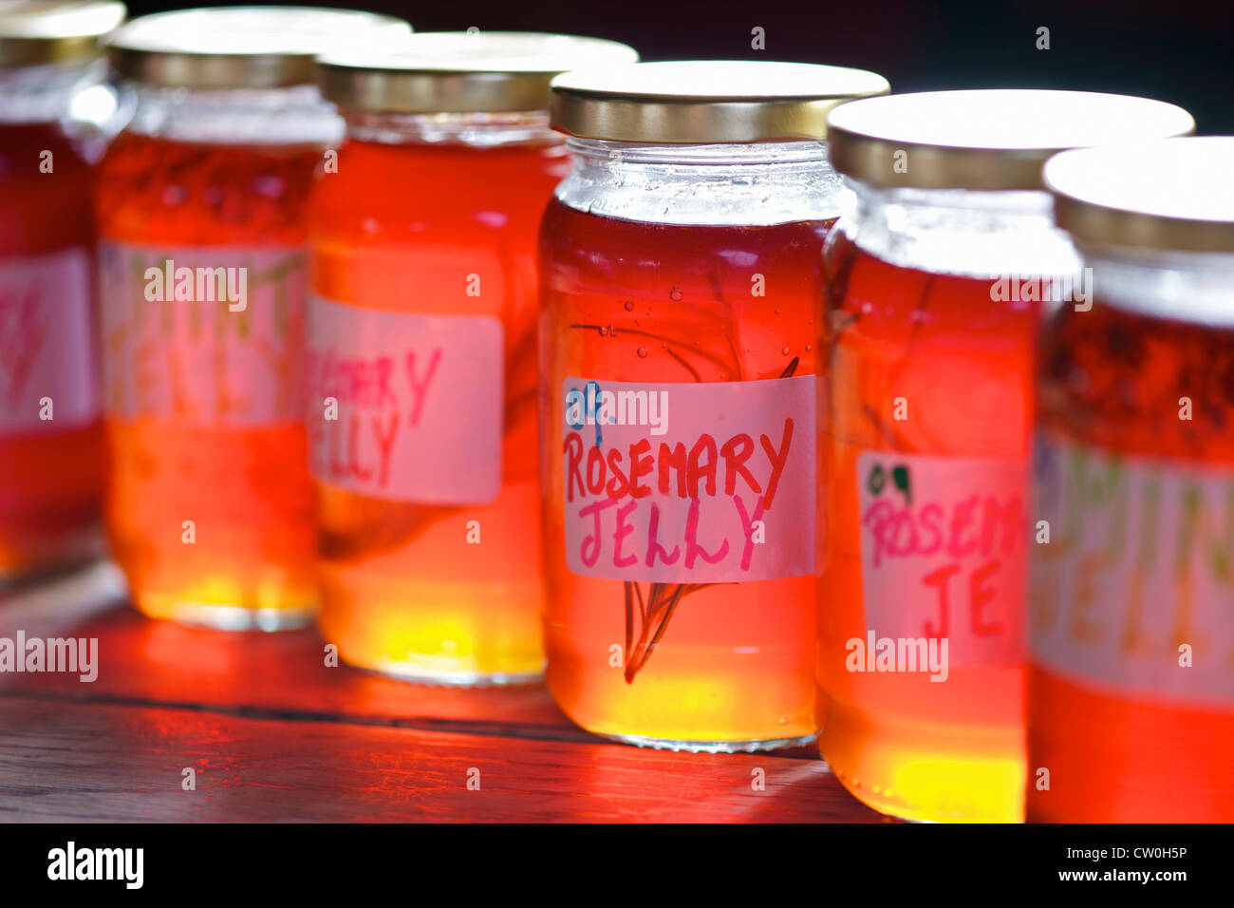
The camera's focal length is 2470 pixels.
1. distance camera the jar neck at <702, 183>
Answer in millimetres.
It's about 481 millimetres away.
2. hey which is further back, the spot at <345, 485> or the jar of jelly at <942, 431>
That's the spot at <345, 485>.
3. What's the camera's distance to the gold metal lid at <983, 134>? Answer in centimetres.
Somewhere near 44.7 centimetres.
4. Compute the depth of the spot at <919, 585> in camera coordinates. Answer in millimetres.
It's 452 millimetres away.
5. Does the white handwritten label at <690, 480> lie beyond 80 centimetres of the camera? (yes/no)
No
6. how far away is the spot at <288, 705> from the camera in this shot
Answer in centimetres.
52.3 centimetres.
